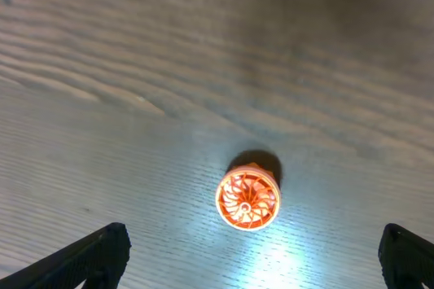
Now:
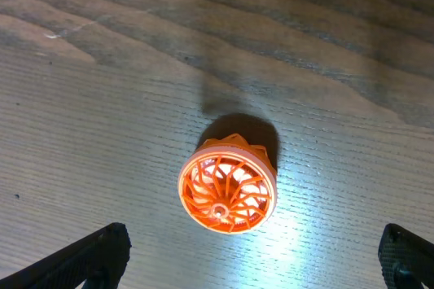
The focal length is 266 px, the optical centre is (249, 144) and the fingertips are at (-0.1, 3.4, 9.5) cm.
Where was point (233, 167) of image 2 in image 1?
[252, 181]
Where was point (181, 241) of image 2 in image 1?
[206, 246]
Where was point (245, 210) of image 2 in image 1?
[260, 210]
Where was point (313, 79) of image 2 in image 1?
[302, 128]
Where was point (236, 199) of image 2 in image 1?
[255, 201]
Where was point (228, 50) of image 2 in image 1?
[251, 110]
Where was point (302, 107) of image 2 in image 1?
[296, 146]
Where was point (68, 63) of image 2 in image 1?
[147, 115]
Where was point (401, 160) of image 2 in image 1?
[360, 181]
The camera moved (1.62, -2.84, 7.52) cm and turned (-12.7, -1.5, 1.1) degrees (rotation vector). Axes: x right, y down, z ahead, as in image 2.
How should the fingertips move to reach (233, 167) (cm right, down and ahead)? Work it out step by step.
Match in image 1: (252, 181)
Lens distortion: small
Corrected for the turn = (252, 181) rotated by (12.7, 1.5, -1.1) degrees = (259, 122)
Parallax in y = 122 - 167 = -45 px
Pixels from centre = 122 - 144 = -22 px
Depth = (focal length × move down - pixels from centre × move ahead) / parallax = (266 × (-2.84) - (-22) × 7.52) / (-45) = (-755.44 - (-165.44)) / (-45) = -590 / (-45) = 13.1 cm
Right of the camera = (x - centre x) × depth / focal length = (233 - 249) × 13.1 / 266 = -0.8 cm
Down from the camera = (y - centre y) × depth / focal length = (167 - 144) × 13.1 / 266 = 1.1 cm
From the fingertips = (right, down, depth) - fingertips = (-0.8, 1.1, 13.1) - (-0.1, 3.4, 9.5) = (-0.7, -2.3, 3.6) cm
If I closed now, would that point be between the fingertips? no
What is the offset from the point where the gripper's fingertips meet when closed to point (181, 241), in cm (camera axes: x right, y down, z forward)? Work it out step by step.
Match in image 1: (206, 246)
Lens distortion: small
Corrected for the turn = (206, 246) rotated by (12.7, 1.5, -1.1) degrees = (217, 183)
Parallax in y = 183 - 241 = -58 px
Pixels from centre = 183 - 144 = 39 px
Depth = (focal length × move down - pixels from centre × move ahead) / parallax = (266 × (-2.84) - 39 × 7.52) / (-58) = (-755.44 - 293.28) / (-58) = -1048.72 / (-58) = 18.1 cm
Right of the camera = (x - centre x) × depth / focal length = (181 - 249) × 18.1 / 266 = -4.6 cm
Down from the camera = (y - centre y) × depth / focal length = (241 - 144) × 18.1 / 266 = 6.6 cm
From the fingertips = (right, down, depth) - fingertips = (-4.6, 6.6, 18.1) - (-0.1, 3.4, 9.5) = (-4.5, 3.2, 8.6) cm
If I closed now, would that point be between the fingertips? no
